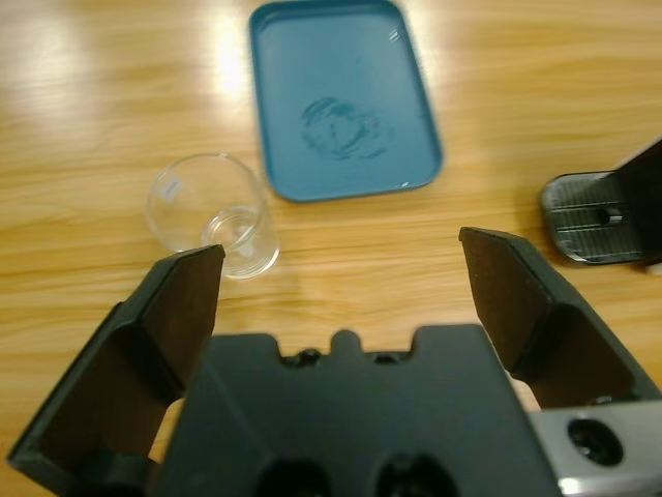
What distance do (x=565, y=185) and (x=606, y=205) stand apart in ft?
0.128

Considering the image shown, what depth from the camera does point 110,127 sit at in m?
0.298

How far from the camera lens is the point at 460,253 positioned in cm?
27.8

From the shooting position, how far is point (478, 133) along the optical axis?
0.310 metres

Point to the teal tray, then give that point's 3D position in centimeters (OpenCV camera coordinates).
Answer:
(345, 92), at (0.8, -18.0, 31.5)

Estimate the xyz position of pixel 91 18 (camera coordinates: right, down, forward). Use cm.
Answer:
(-27.7, -28.1, 33.0)

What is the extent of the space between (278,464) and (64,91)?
434 mm

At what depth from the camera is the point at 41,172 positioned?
0.285 metres

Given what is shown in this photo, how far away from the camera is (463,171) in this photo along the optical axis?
11.76 inches

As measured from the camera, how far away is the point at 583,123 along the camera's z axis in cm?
31.7

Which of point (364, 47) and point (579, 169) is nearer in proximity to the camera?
point (579, 169)

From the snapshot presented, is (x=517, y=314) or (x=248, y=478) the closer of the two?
(x=248, y=478)

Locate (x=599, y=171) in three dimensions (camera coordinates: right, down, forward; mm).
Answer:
(261, -97, 303)

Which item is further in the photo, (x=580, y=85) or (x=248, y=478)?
(x=580, y=85)

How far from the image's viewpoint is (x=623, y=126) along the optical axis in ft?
1.042

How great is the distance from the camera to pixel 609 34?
35.0 cm

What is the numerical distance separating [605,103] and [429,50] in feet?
0.653

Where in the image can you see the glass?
[212,215]

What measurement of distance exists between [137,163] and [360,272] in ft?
0.772
